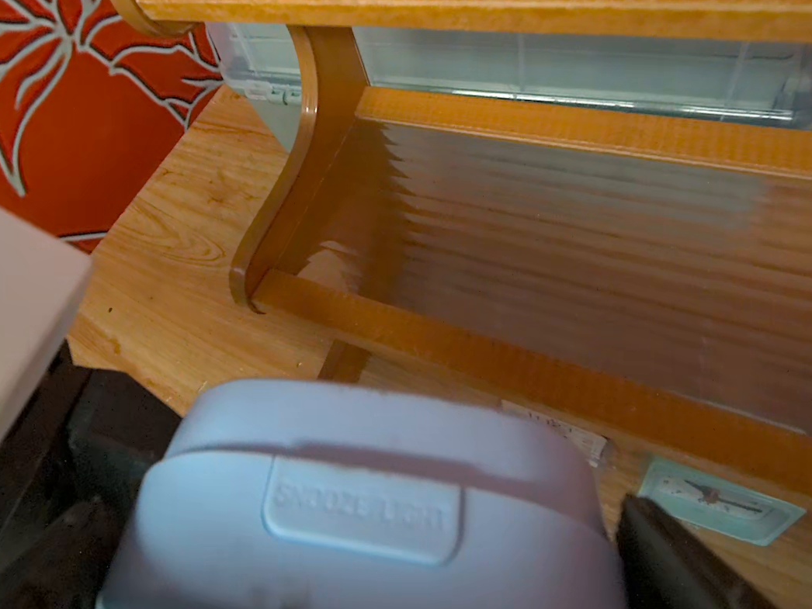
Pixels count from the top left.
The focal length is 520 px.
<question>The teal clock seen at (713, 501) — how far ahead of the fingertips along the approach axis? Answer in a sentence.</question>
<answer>The remaining forward travel before the fingers are even with the teal clock seen at (713, 501) is 11.4cm.</answer>
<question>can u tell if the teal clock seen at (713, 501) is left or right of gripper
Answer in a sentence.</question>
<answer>For alignment with the teal clock seen at (713, 501), the direction of travel is right.</answer>
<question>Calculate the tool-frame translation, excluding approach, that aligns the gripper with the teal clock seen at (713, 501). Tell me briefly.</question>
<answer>It's 17.2cm to the right and 13.7cm down.</answer>
